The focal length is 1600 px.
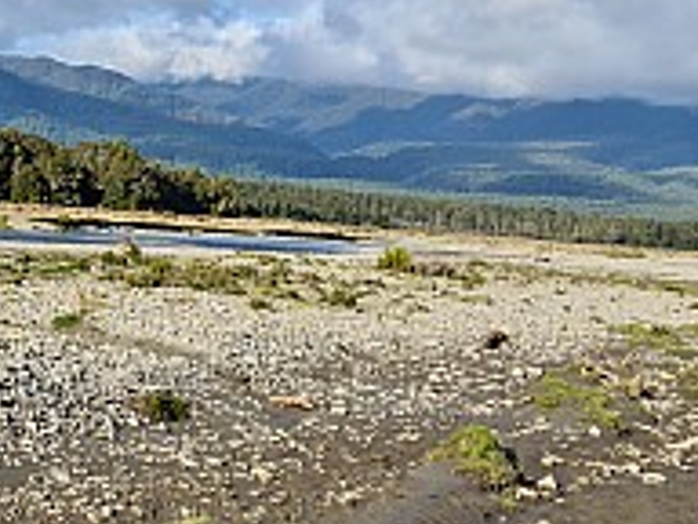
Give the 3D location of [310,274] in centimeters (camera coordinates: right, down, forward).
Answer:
(-108, 46, 5973)

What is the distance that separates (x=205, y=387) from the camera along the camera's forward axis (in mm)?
28212

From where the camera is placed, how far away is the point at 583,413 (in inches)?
1109

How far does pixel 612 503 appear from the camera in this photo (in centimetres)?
2122

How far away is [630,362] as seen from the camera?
3662cm

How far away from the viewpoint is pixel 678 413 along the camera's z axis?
97.3 ft

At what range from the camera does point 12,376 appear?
27013mm

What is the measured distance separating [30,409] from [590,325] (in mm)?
24449

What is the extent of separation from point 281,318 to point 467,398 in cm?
1155

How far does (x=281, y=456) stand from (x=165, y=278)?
90.4 feet

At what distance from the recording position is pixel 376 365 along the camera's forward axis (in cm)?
3338

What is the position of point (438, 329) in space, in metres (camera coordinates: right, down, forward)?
(2.34, 1.70, 41.01)

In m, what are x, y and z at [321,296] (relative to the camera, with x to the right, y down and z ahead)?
(-0.56, 1.01, 48.14)

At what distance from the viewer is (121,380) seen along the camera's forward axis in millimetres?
27942

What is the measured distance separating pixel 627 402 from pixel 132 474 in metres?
11.8

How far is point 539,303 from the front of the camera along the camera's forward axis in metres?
54.0
